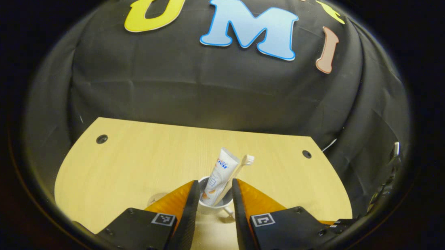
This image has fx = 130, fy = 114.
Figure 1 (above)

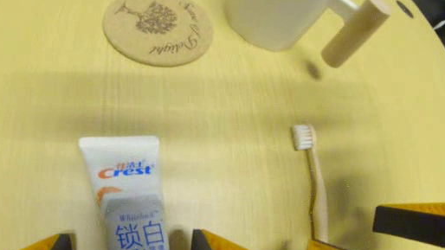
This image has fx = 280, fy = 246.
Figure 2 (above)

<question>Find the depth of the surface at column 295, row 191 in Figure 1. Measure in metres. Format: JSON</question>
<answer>{"result_m": 0.345}</answer>
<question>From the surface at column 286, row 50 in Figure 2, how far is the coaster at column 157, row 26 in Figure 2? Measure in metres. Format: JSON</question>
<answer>{"result_m": 0.136}</answer>
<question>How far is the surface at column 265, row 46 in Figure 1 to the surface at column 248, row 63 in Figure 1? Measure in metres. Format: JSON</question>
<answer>{"result_m": 0.121}</answer>
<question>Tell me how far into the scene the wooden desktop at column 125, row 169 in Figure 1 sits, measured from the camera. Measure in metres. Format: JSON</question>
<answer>{"result_m": 0.311}</answer>
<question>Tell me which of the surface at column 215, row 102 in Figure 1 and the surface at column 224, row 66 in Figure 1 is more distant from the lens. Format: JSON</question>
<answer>{"result": "surface at column 215, row 102 in Figure 1"}</answer>
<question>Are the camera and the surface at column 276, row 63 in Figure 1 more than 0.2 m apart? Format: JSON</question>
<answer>{"result": true}</answer>
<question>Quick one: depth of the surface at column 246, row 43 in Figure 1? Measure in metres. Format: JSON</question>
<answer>{"result_m": 0.422}</answer>
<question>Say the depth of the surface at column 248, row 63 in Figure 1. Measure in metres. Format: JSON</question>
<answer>{"result_m": 0.479}</answer>
